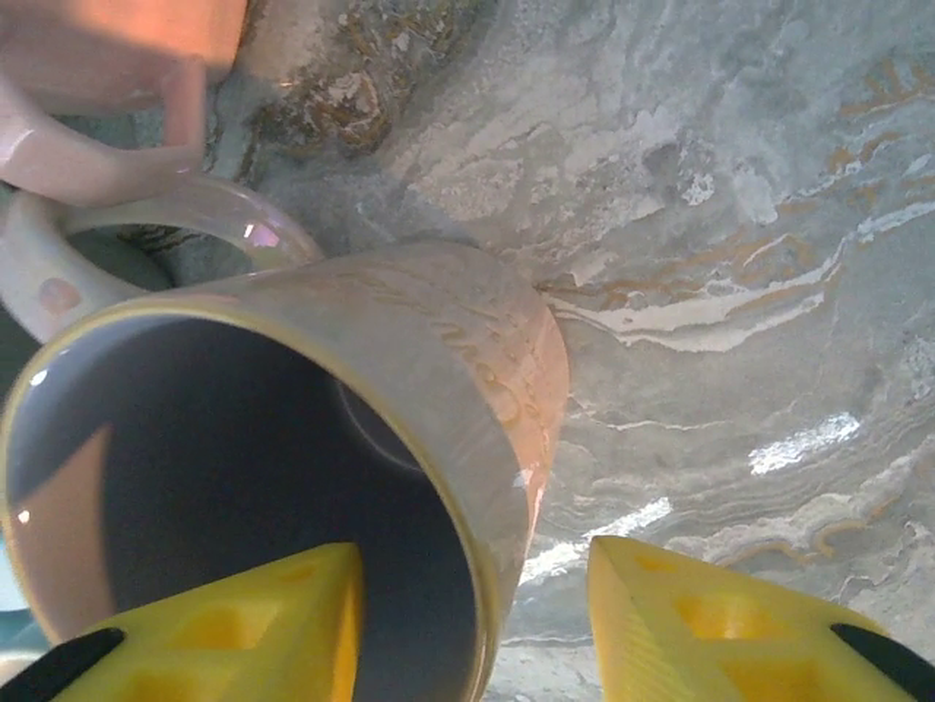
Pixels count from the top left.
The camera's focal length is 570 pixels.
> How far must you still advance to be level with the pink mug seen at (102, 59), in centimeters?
Approximately 7.9 centimetres.
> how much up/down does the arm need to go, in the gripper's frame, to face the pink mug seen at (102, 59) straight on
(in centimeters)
7.7 centimetres up.
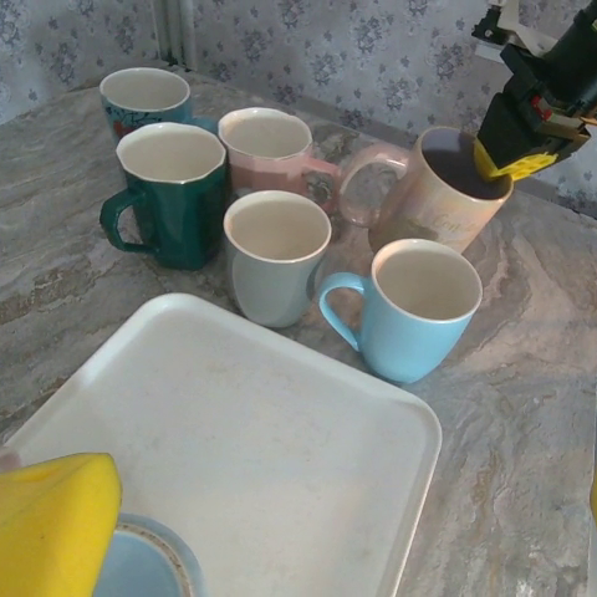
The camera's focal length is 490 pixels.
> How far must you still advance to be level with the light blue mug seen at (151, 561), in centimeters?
Approximately 8.2 centimetres.
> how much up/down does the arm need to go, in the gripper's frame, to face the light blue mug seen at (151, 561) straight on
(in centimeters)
13.7 centimetres down.
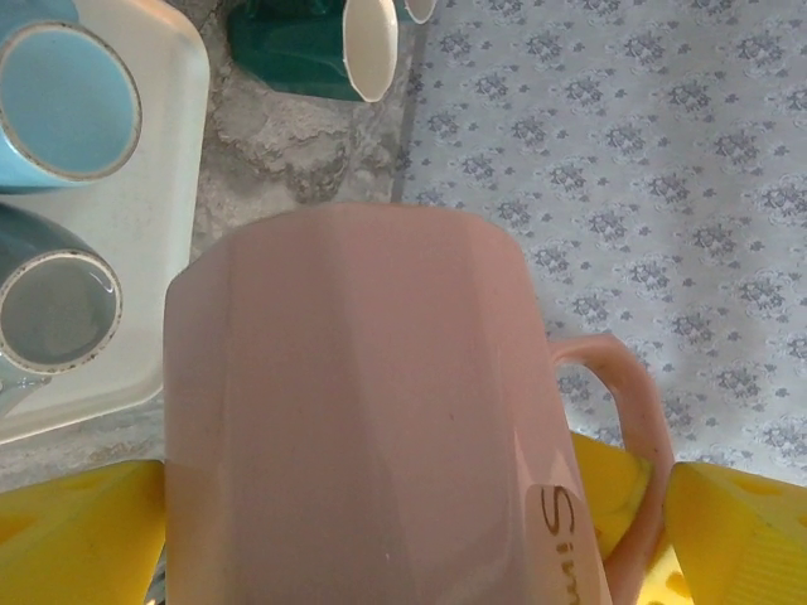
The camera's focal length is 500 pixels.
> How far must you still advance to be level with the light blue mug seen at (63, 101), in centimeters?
Approximately 12.8 centimetres.
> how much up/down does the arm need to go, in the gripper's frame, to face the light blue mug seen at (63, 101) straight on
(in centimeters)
6.1 centimetres up.
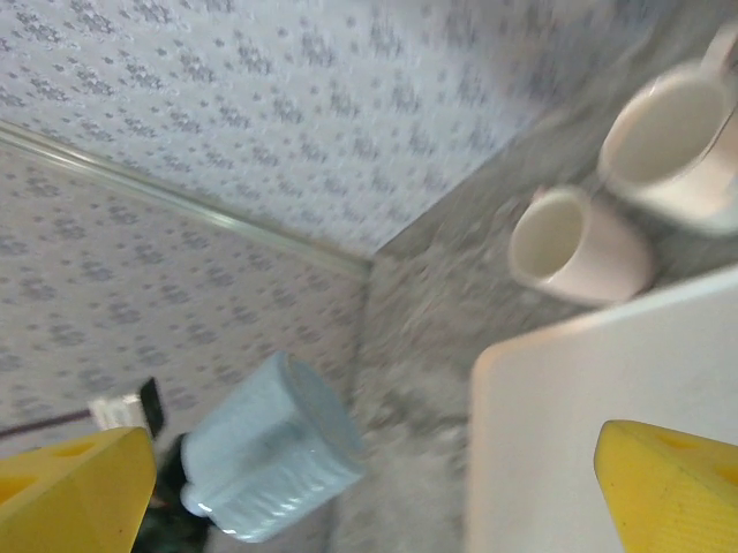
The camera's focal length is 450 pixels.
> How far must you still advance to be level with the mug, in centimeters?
Approximately 12.1 centimetres.
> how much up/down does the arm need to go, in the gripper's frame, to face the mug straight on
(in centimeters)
14.0 centimetres down.
